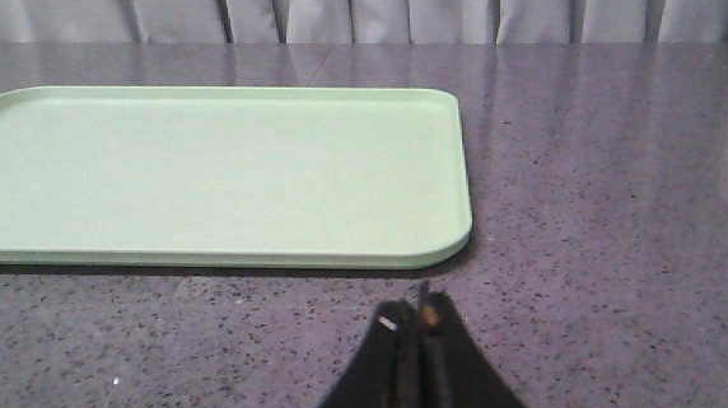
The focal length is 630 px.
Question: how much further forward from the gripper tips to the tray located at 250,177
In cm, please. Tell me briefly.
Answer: 27 centimetres ahead.

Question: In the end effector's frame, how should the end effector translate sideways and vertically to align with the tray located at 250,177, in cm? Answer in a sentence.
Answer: Shift 10 centimetres to the left and 7 centimetres down.

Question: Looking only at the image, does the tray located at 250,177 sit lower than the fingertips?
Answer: No.

